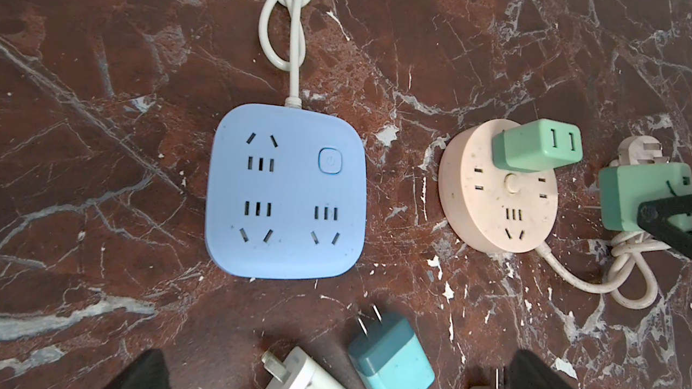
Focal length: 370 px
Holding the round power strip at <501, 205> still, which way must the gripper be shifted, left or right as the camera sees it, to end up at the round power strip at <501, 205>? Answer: right
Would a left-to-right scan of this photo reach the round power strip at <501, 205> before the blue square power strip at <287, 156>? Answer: no
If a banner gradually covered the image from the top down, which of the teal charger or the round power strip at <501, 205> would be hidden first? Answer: the round power strip
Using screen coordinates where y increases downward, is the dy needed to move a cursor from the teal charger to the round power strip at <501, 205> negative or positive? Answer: negative
